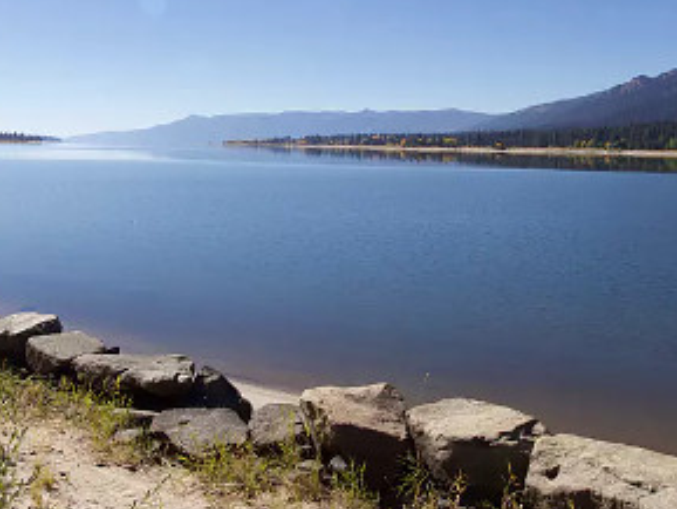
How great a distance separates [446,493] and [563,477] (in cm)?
118

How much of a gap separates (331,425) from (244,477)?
43.3 inches

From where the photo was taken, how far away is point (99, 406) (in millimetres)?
9432

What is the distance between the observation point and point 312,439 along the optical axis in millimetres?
8438

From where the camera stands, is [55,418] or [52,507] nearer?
[52,507]

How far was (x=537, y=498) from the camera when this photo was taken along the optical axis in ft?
24.9

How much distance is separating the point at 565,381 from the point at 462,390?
2.48m

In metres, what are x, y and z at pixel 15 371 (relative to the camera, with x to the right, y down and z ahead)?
(-5.06, 1.84, 10.92)

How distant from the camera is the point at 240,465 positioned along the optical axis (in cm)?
795

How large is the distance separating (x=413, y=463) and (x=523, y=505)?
1154 millimetres

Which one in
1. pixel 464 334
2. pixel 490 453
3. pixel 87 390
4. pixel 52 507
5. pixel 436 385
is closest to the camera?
pixel 52 507

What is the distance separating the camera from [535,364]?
1810 centimetres

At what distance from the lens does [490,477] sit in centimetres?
803

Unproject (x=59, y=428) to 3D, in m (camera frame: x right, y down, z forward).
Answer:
(-3.51, 2.17, 8.91)

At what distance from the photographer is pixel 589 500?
24.1 ft

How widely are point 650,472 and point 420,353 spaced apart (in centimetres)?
1095

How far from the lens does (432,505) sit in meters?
7.62

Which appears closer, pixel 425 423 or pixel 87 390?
pixel 425 423

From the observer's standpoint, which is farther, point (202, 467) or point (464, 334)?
point (464, 334)

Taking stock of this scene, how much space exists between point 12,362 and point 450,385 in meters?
8.98

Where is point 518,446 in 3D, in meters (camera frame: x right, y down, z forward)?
(1.69, 1.88, 8.02)

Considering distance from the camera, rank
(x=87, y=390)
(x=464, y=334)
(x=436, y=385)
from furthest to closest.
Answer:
(x=464, y=334)
(x=436, y=385)
(x=87, y=390)

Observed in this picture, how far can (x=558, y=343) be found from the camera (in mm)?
20052
